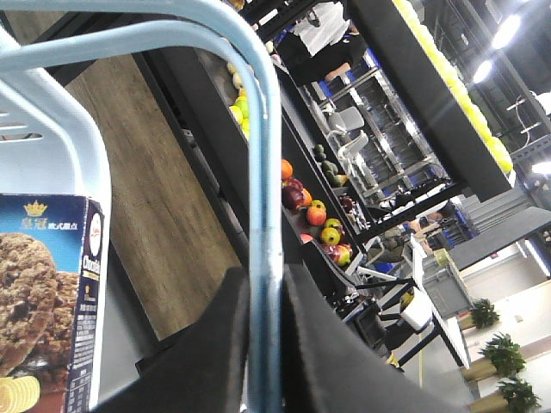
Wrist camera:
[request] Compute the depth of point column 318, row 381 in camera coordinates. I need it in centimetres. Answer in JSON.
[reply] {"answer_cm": 6.6}
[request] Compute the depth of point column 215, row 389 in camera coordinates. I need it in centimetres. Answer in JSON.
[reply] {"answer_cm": 6.3}
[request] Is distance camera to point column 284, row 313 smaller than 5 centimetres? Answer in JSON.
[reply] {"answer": false}
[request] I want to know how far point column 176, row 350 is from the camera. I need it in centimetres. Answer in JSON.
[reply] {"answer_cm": 7.6}
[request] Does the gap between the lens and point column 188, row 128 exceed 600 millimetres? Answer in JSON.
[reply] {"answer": true}
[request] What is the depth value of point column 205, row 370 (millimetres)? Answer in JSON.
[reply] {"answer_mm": 69}
